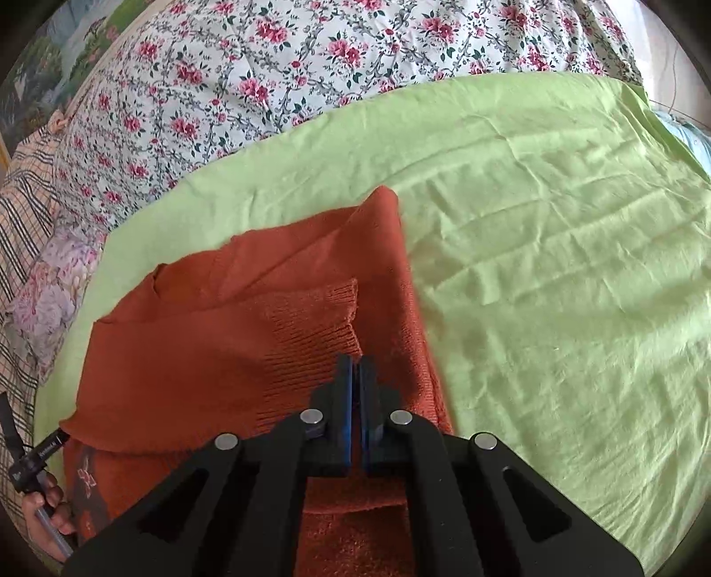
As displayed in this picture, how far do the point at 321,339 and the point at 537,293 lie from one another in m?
0.123

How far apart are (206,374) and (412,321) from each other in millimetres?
143

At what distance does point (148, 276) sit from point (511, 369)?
15.47 inches

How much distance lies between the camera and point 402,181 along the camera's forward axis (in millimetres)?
228

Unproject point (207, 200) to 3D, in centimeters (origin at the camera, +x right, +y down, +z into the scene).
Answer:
(-21.8, -14.0, 35.3)

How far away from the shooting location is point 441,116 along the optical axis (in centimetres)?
26.5

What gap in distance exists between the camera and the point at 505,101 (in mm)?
246

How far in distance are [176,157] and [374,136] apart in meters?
0.374

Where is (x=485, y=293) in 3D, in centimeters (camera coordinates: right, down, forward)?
(7.4, 0.0, 14.0)

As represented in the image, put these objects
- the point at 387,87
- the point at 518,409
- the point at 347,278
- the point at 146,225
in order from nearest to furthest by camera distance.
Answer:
the point at 518,409 → the point at 347,278 → the point at 387,87 → the point at 146,225

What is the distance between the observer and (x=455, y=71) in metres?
0.285

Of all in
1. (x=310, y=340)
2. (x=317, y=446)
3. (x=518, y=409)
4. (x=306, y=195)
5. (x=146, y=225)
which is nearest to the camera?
(x=317, y=446)

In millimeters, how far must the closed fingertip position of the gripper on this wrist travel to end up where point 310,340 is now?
33

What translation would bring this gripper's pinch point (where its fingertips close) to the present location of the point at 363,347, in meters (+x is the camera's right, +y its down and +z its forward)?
(0.004, -0.009, 0.009)

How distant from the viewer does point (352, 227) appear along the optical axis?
0.199 m

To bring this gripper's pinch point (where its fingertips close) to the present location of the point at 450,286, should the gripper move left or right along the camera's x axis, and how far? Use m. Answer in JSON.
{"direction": "right", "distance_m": 0.056}

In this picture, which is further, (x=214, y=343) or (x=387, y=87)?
(x=387, y=87)

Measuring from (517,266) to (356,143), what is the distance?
0.236 meters

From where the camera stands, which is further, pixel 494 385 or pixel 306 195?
pixel 306 195

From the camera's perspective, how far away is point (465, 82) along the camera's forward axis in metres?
0.273

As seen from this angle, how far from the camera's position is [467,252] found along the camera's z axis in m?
0.161

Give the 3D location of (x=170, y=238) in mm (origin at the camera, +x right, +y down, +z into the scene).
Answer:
(-281, -85, 349)

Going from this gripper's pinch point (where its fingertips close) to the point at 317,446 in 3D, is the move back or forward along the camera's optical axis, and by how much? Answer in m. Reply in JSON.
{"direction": "back", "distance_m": 0.059}

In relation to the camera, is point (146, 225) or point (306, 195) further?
point (146, 225)

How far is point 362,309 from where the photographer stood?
0.153m

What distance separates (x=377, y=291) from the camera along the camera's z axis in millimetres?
155

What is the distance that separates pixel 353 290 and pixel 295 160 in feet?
0.804
